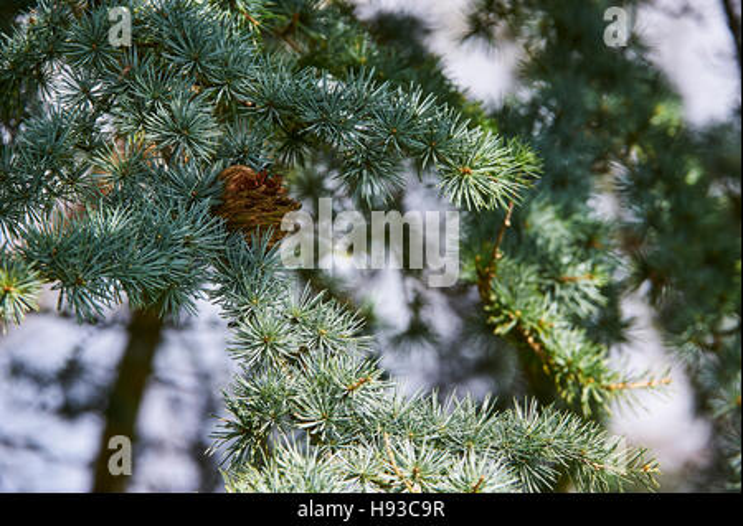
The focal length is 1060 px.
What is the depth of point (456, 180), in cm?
68.0
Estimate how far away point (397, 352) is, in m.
1.101
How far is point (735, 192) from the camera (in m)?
1.261
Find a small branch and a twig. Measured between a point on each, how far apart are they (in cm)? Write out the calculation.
Small branch: pixel (499, 241), depth ≈ 85.2 cm
Twig: pixel (639, 385), depth ≈ 86.5 cm
Offset across the image ≈ 16.5 cm
Depth offset = 86.5 − 85.2 = 1.3 cm
Total distance = √(offset across the image² + depth offset²) = √(16.5² + 1.3²) = 16.6 cm
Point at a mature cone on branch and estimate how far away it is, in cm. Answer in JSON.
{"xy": [255, 201], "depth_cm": 68.5}
